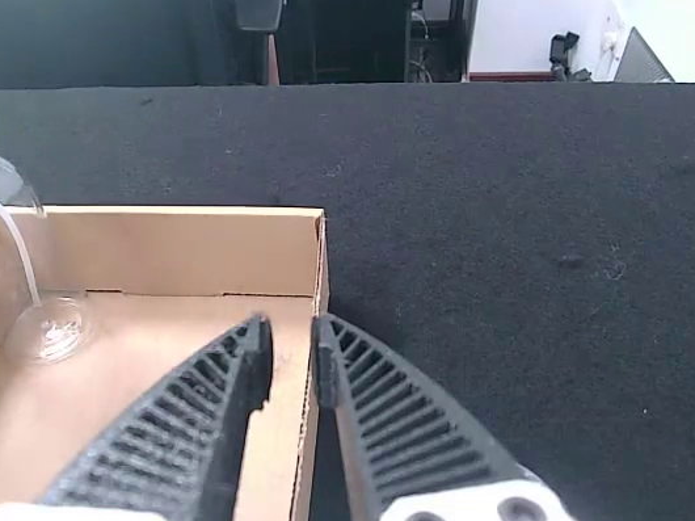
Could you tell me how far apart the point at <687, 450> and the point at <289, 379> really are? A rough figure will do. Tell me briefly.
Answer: Roughly 15 centimeters in a straight line.
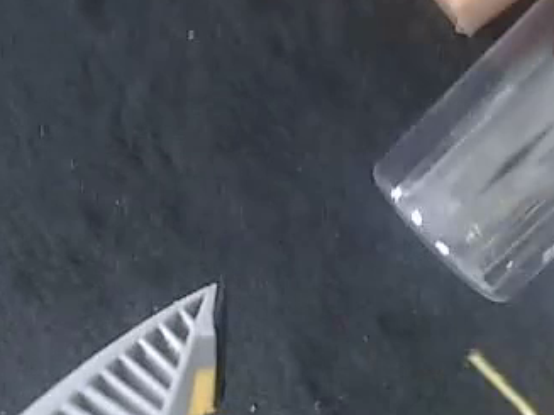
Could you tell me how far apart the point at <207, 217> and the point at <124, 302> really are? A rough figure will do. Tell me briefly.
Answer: Roughly 4 centimeters in a straight line.
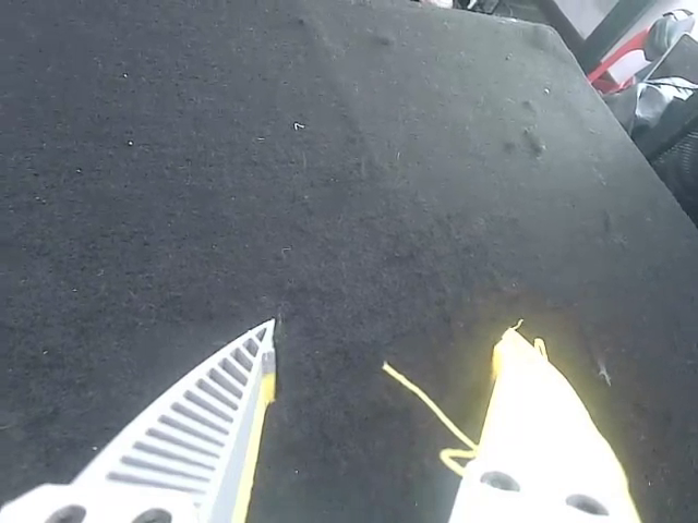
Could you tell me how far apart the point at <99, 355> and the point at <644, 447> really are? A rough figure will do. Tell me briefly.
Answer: Roughly 29 centimeters in a straight line.
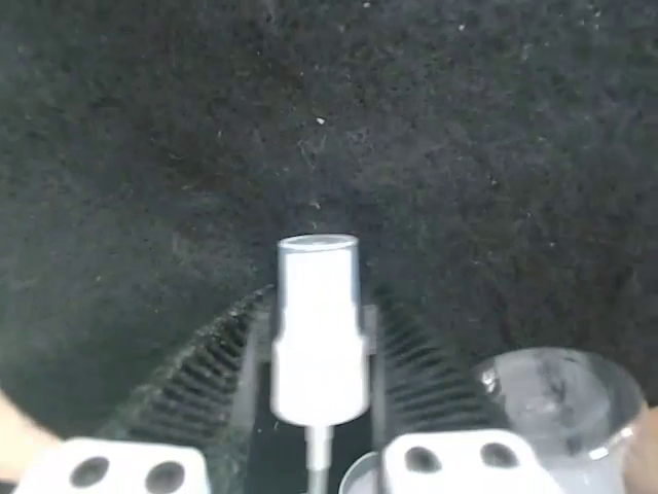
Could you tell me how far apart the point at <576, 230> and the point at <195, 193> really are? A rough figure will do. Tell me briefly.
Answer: Roughly 10 centimeters in a straight line.
